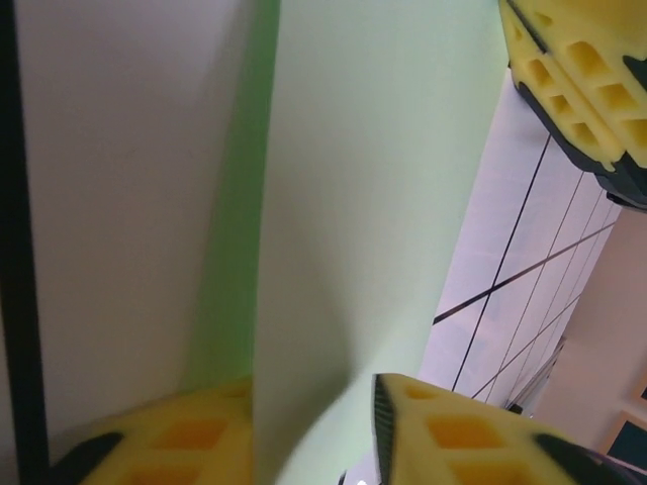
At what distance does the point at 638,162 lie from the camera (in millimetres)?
106

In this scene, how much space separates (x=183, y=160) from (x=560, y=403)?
743 millimetres

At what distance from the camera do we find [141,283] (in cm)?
6.5

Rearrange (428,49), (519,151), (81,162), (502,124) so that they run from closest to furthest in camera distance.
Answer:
(81,162) → (428,49) → (502,124) → (519,151)

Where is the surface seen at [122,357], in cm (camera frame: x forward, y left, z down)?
(6.8, 3.4, 1.9)

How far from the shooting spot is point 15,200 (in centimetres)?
4.9

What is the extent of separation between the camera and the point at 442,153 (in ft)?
0.387

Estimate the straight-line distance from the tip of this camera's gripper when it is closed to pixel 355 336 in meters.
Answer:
0.023

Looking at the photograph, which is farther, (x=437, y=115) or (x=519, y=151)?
(x=519, y=151)

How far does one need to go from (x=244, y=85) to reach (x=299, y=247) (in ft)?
0.112

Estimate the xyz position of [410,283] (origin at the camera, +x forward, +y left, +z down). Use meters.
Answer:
(0.132, -0.029, 0.013)

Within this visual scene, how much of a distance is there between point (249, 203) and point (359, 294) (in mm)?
46

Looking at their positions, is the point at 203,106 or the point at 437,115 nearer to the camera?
the point at 203,106

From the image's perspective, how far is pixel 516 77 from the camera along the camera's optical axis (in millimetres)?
130

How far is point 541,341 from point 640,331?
240 millimetres

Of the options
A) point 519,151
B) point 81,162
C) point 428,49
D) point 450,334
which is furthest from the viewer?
point 450,334

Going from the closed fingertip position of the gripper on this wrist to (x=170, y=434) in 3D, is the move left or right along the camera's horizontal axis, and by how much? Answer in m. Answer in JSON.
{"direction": "left", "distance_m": 0.027}

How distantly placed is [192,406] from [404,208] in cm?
7.3

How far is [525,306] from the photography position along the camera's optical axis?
29.1 centimetres

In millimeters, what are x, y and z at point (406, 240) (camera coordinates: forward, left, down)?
(119, -25, -1)

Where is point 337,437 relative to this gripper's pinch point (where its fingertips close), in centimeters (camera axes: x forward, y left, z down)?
(3.1, -0.3, 2.6)

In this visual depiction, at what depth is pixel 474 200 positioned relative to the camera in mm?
149

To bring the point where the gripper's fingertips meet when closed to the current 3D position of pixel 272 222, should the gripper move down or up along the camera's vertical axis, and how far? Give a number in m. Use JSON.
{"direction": "up", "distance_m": 0.039}

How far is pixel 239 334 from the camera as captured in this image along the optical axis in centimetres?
8.6

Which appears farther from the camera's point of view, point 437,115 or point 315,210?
point 437,115

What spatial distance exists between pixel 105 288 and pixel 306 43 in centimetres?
5.3

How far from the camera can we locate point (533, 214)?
0.698 feet
